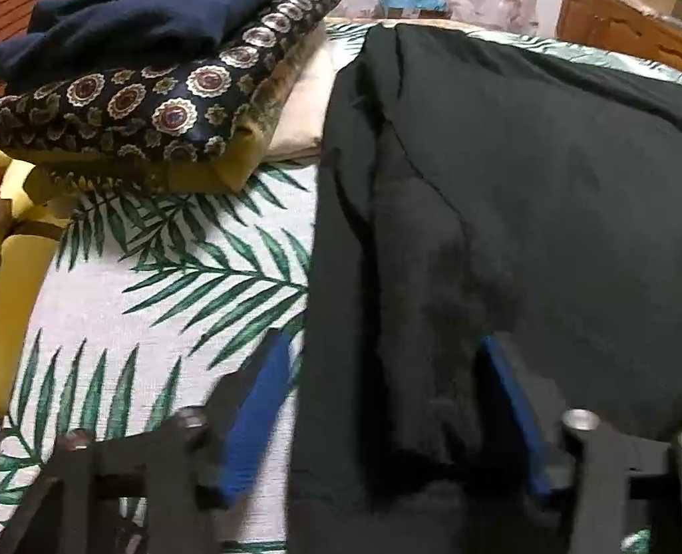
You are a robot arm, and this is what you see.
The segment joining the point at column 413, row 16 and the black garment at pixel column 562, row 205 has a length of 69.2in.
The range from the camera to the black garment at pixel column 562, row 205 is 6.4in.
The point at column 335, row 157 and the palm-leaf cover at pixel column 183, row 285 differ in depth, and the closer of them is the palm-leaf cover at pixel column 183, row 285.
